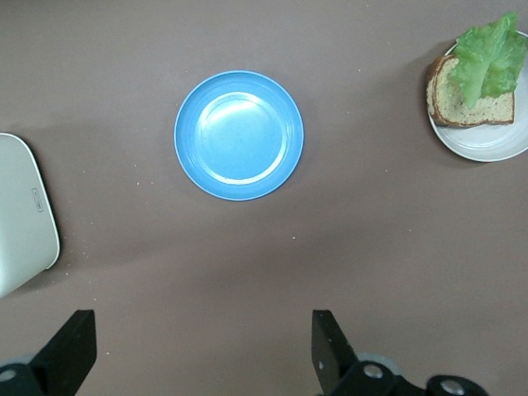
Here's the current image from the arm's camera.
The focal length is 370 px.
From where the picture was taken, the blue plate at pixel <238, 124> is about 0.578 m away.
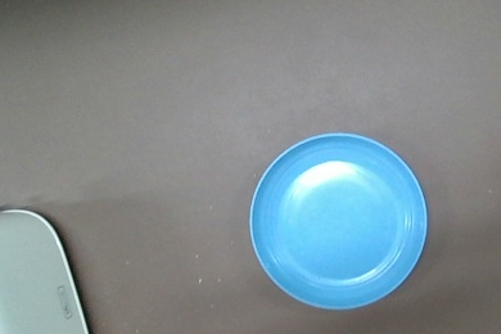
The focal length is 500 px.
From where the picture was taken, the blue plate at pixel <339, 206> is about 0.574 m away.
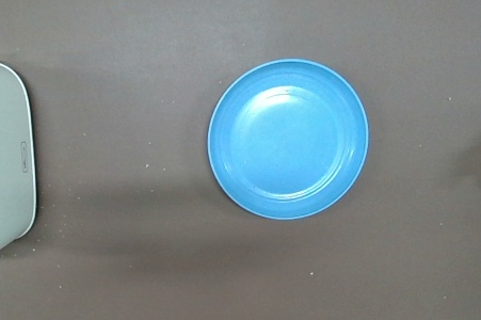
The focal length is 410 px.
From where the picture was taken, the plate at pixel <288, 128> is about 0.525 m away.
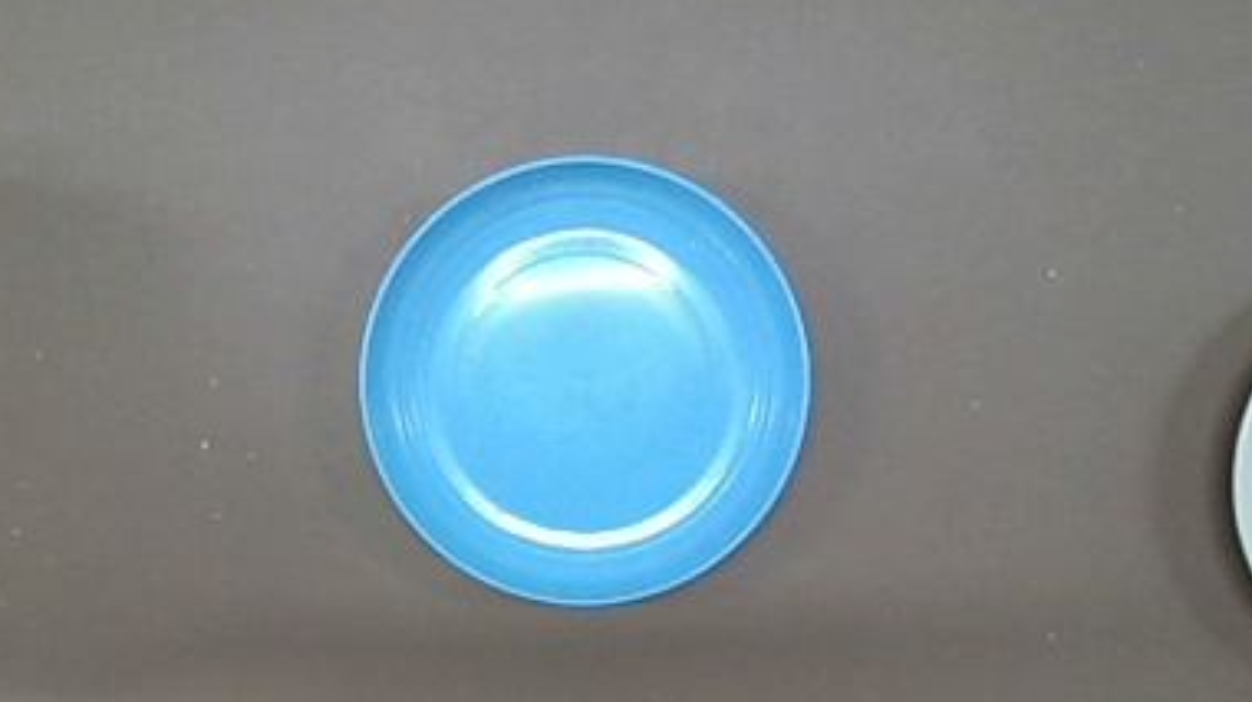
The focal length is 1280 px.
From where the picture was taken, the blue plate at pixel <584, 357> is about 0.581 m away.
